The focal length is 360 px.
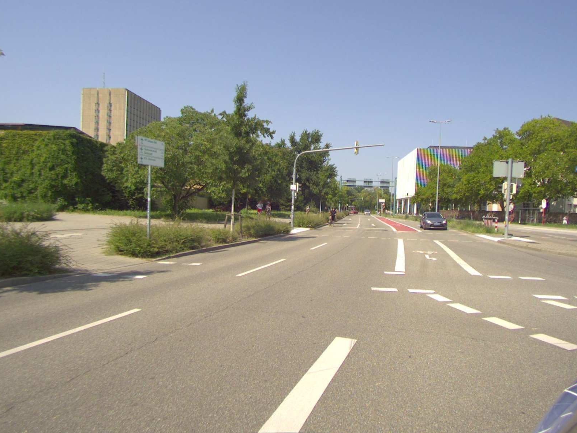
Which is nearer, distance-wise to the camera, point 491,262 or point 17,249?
point 17,249

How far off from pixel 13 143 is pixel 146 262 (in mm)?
25458

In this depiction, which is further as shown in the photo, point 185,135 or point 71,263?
point 185,135

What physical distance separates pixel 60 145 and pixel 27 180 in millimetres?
3592

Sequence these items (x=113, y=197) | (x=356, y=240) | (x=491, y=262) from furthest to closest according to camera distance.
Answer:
1. (x=113, y=197)
2. (x=356, y=240)
3. (x=491, y=262)

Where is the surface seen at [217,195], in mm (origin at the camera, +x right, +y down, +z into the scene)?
(-4712, -1338, 23830)

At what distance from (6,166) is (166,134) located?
13.5m

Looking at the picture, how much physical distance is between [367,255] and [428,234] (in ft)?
40.1

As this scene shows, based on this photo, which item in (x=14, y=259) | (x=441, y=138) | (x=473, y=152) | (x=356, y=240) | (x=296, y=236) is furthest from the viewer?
(x=473, y=152)

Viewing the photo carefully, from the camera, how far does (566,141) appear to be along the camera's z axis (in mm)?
53488

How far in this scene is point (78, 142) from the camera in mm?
27653

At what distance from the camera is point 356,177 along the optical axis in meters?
71.0

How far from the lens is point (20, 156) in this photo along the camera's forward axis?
88.8 feet

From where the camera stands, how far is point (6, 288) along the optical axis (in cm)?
620

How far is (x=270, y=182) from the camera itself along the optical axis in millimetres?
38755

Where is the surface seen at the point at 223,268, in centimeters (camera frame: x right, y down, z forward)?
(-157, 121, 874)

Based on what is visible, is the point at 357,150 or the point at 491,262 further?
the point at 357,150

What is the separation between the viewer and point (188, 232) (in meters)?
11.9

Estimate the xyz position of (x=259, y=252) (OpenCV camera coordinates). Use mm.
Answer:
(-979, 1153, 12050)

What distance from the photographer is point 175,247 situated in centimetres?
1117

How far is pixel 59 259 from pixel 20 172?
23.0 meters

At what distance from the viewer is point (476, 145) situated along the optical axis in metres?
77.2

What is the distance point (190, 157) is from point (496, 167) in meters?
18.9
